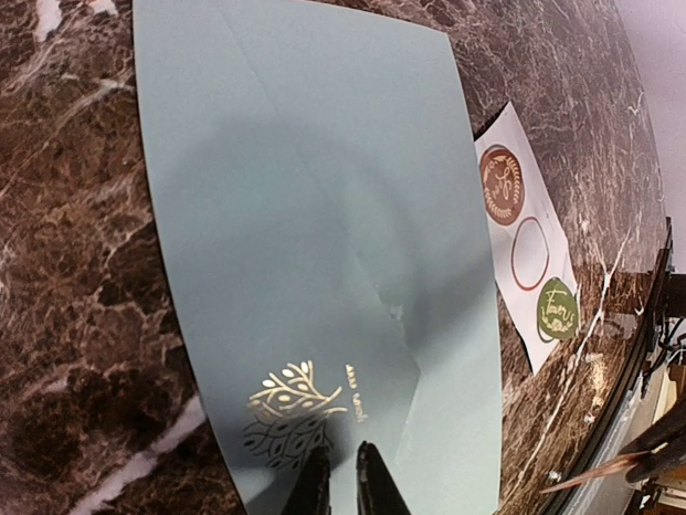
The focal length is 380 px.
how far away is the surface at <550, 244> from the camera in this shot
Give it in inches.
6.7 inches
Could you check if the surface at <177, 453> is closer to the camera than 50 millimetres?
no
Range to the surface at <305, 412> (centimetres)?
9.2 centimetres
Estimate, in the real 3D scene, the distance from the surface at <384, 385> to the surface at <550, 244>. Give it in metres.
0.120 metres
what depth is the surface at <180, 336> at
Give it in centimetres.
7.5 centimetres
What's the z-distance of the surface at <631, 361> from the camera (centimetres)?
31.0 centimetres
